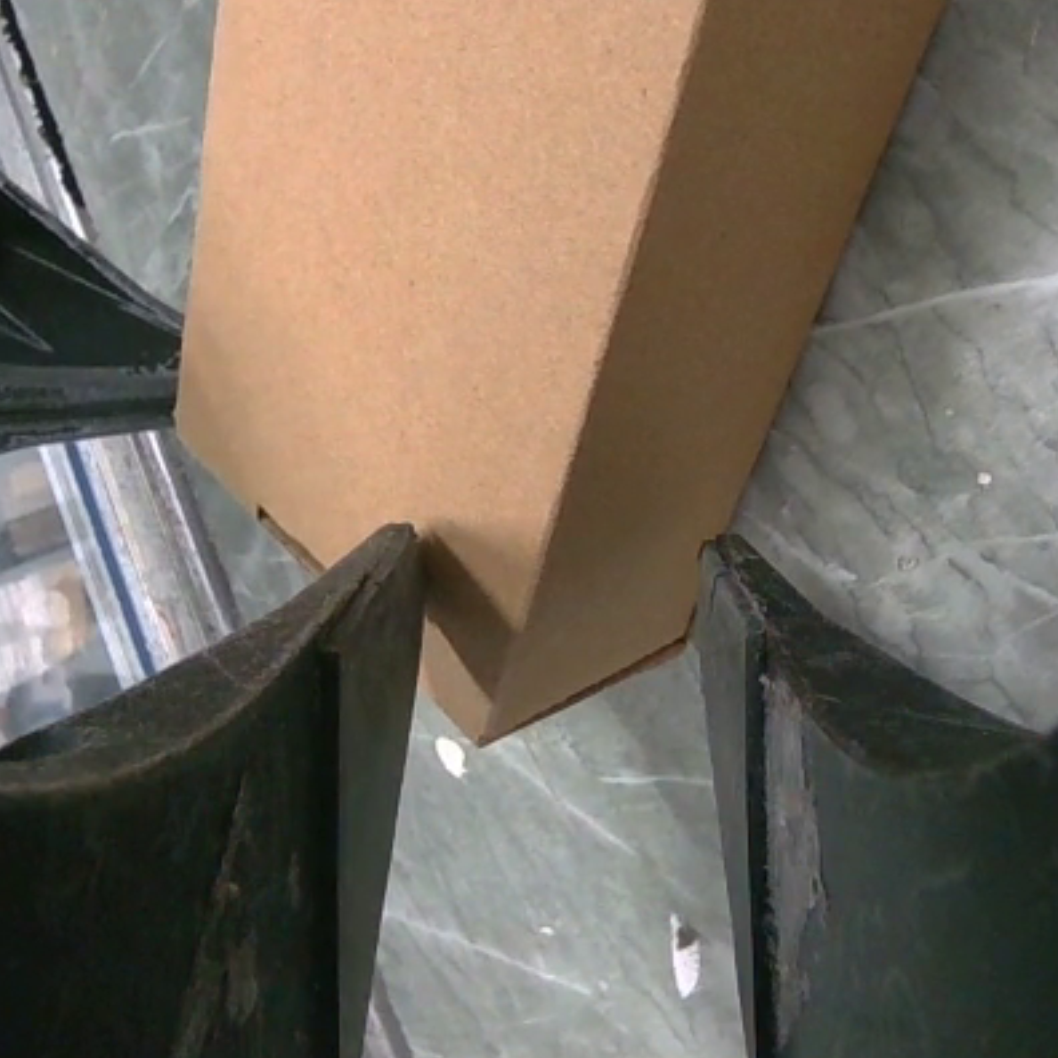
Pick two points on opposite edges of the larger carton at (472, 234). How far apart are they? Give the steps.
True size ≈ 10.2 cm
Endpoints: (204, 206), (828, 272)
Apparent size = √((828 - 204)² + (272 - 206)²) = 627 px
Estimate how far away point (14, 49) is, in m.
0.360
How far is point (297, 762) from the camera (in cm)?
9.1
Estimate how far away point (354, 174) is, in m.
0.147
